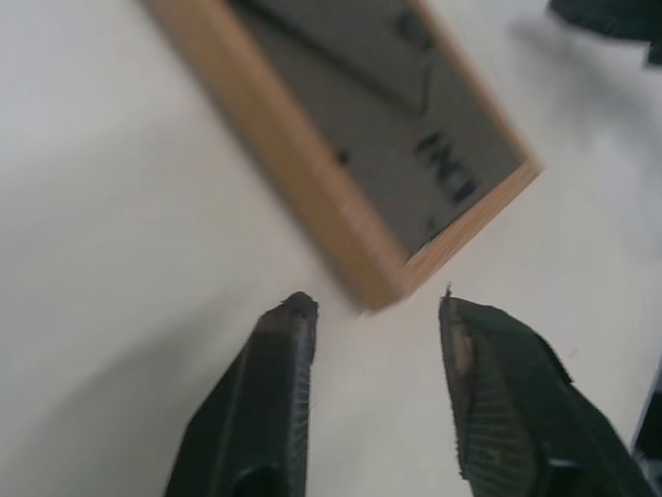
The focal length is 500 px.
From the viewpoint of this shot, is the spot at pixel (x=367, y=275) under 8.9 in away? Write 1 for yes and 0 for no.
1

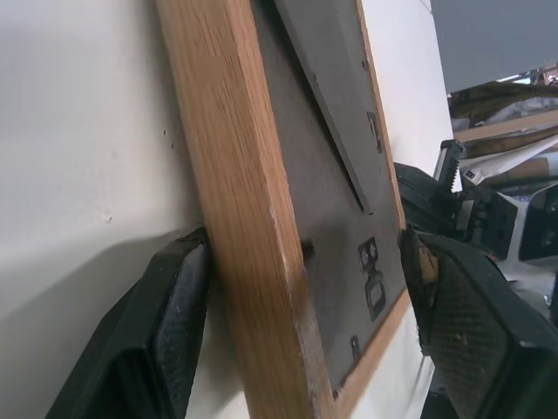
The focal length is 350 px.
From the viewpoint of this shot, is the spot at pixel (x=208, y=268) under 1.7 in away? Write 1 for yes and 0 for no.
0

